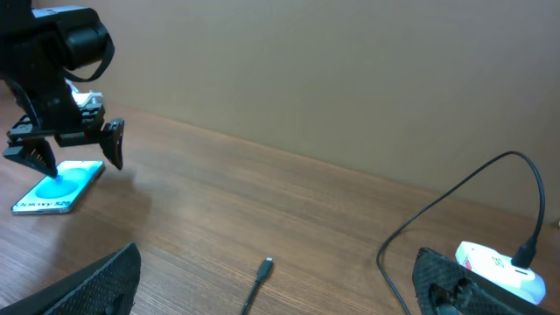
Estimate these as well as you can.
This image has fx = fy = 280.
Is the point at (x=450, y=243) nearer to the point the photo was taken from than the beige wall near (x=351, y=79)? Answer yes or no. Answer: Yes.
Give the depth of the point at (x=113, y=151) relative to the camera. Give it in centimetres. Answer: About 40.4 cm.
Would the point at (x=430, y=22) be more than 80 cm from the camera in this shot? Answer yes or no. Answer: No.
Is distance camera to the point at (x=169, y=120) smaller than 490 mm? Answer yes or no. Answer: No.
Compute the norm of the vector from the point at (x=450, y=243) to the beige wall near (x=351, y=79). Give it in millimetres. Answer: About 339 mm.
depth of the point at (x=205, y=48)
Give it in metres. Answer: About 0.659 m.
